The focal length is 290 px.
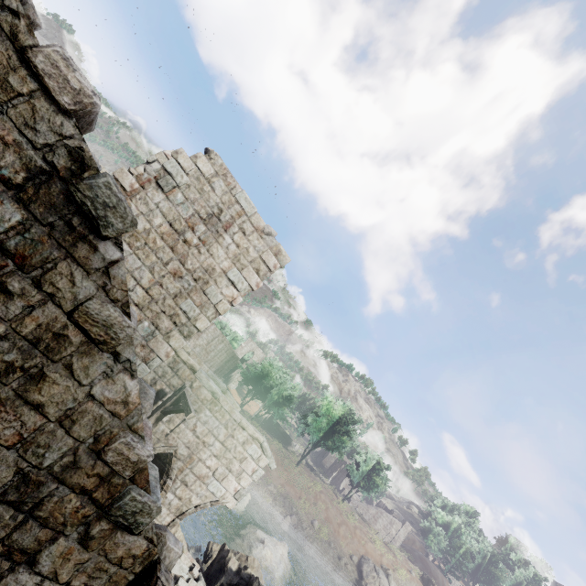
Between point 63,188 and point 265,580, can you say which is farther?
point 265,580

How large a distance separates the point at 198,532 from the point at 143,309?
19.5 metres

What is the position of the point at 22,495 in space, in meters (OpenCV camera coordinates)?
(-3.31, 2.48, 3.58)

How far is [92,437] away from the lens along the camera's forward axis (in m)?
3.87

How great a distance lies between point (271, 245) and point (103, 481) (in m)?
7.27

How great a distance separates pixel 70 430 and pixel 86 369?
814 millimetres

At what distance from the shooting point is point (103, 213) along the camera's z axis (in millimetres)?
3496

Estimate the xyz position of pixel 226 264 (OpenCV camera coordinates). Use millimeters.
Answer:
(-2066, -897, 9117)

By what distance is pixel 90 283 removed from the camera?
361 cm

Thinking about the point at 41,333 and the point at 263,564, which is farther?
the point at 263,564

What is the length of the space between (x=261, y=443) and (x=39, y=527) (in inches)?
311

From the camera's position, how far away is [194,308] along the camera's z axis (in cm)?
874

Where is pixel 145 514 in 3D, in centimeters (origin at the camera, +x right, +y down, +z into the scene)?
(-216, 323, 428)

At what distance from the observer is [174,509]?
9773mm

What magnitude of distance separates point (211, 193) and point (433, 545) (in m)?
96.6

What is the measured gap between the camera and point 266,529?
29156mm

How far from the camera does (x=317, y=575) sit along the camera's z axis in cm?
3094

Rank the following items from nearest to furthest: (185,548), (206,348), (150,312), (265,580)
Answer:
1. (150,312)
2. (185,548)
3. (265,580)
4. (206,348)

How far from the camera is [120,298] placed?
379 cm

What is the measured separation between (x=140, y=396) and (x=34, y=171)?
3098 mm

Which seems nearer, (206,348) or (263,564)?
(263,564)

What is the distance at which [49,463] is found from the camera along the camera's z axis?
3676 mm

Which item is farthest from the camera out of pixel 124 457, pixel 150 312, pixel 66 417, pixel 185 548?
pixel 185 548
